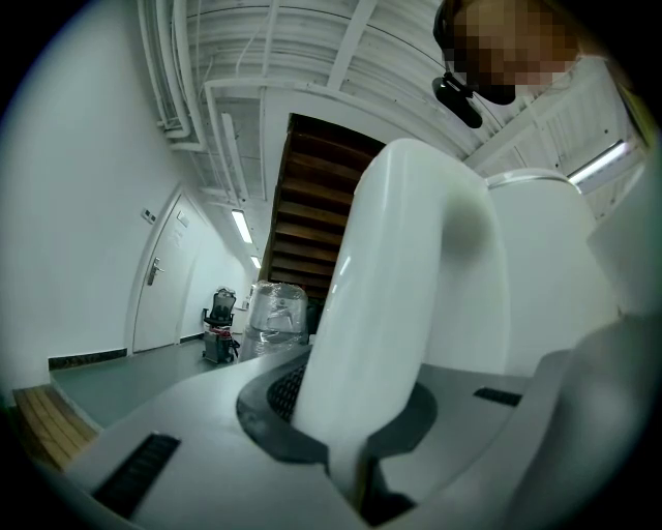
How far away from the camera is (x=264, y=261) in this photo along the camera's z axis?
229.6 cm

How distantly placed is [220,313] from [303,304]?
2.987m

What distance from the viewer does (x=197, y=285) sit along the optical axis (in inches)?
93.98

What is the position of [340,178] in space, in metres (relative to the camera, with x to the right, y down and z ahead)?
(0.118, -0.974, 1.590)

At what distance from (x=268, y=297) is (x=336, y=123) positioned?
1.667 metres

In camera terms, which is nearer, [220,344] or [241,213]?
[220,344]

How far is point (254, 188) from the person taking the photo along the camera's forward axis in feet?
7.217

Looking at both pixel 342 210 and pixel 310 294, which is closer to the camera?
pixel 342 210

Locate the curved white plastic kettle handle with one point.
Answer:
(398, 301)

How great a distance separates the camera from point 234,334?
3.633 m

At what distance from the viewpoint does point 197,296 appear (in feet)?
7.974

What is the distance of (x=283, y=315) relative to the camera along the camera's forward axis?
4.259ft

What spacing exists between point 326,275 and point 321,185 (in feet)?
4.459

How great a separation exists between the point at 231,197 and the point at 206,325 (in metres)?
2.827

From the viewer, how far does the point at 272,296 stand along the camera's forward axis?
1.322 metres

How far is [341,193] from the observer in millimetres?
1742

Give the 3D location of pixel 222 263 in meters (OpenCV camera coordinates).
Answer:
(-2.633, -0.076, 3.403)

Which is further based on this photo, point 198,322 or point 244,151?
point 198,322
